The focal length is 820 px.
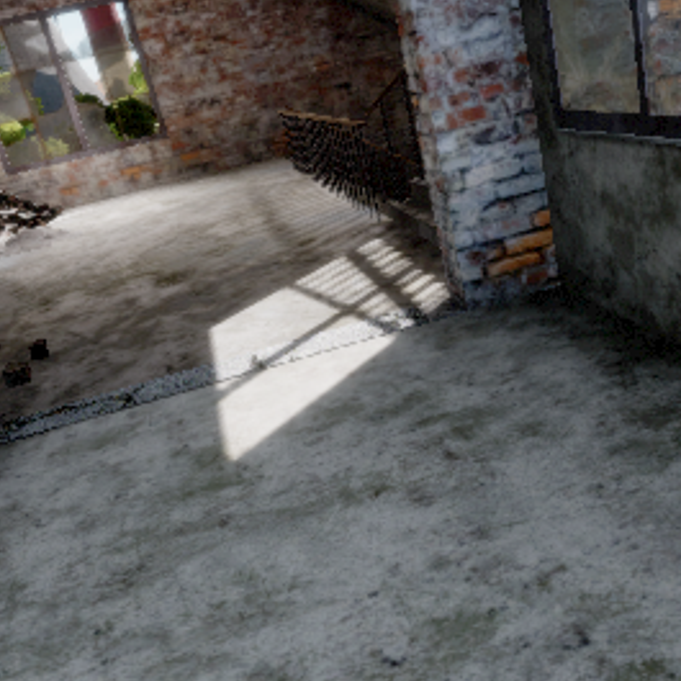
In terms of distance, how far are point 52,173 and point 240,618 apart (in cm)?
1242

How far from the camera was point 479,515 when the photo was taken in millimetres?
2431

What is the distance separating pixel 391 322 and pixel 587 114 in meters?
1.42

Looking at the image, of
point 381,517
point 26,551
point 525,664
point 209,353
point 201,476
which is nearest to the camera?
point 525,664

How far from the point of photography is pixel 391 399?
3391 mm

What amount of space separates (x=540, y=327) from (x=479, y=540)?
1677mm

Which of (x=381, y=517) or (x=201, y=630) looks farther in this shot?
(x=381, y=517)

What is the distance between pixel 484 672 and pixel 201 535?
1.18m

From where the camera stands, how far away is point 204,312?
17.7 ft

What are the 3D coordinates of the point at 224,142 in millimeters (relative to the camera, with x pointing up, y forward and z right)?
(3228, 13744, -1858)

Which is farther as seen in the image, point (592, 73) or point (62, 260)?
point (62, 260)

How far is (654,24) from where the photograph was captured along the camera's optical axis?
13.1ft

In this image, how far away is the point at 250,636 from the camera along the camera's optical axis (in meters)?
2.16

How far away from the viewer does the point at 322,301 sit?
196 inches

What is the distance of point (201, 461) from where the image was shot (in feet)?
10.7

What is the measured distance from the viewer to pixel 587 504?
234 centimetres

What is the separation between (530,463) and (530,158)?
195cm

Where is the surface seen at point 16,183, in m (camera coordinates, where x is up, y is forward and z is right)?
(2.45, 13.34, -5.07)

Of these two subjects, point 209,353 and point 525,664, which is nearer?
point 525,664

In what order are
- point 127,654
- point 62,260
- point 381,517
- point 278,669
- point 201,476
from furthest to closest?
point 62,260 → point 201,476 → point 381,517 → point 127,654 → point 278,669

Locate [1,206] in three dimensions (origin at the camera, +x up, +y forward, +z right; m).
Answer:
(1.92, 12.29, -4.89)

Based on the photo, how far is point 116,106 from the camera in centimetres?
3355

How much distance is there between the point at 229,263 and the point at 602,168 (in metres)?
3.76
